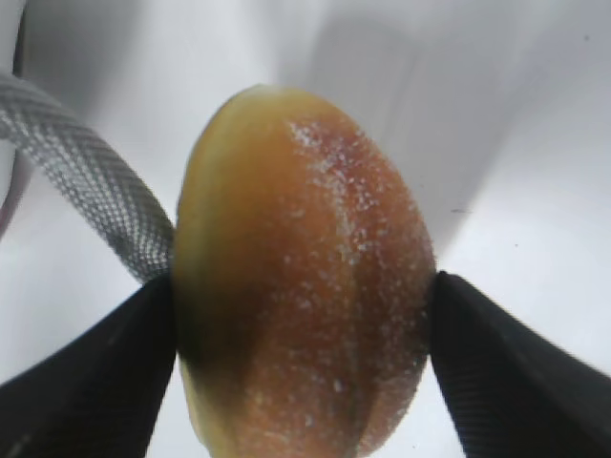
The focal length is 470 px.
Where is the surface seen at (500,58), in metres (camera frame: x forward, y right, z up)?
(0.160, 0.066, 0.052)

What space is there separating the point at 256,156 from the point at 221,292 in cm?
2.9

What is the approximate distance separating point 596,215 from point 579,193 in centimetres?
1.0

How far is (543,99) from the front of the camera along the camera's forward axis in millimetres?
161

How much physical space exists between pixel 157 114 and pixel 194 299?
130 mm

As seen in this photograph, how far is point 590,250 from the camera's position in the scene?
173 millimetres

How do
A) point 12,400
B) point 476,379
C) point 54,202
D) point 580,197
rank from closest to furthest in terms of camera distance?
point 12,400 → point 476,379 → point 580,197 → point 54,202

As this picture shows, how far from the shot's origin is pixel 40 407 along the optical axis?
0.067 m

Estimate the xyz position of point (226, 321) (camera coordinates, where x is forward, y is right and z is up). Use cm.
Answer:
(9.8, -1.7, -2.3)

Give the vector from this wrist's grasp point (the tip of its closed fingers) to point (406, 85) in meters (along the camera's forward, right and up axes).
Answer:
(0.051, 0.037, 0.072)

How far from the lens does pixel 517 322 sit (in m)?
0.094

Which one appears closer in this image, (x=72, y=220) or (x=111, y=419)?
(x=111, y=419)

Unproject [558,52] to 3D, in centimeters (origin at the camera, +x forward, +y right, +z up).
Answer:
(15.5, 8.2, 5.2)

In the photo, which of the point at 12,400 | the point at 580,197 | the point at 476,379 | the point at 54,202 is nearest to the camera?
the point at 12,400

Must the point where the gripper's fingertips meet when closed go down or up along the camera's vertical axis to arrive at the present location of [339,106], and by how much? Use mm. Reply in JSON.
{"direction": "up", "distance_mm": 66}

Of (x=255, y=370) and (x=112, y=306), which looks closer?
(x=255, y=370)

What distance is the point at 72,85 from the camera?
218mm

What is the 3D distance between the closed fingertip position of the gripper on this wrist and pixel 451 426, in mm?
139

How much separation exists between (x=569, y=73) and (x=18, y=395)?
6.76 inches

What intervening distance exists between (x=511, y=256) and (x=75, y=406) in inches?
6.30

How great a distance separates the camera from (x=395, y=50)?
16.9cm

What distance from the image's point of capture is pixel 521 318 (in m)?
0.190

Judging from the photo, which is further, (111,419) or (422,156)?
(422,156)

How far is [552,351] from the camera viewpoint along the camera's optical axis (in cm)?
8.4

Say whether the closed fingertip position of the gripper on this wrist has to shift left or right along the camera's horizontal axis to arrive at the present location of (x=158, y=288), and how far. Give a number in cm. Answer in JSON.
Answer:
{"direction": "left", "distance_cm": 3.3}

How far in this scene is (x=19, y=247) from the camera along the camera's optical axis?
265 mm

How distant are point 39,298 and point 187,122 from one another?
152mm
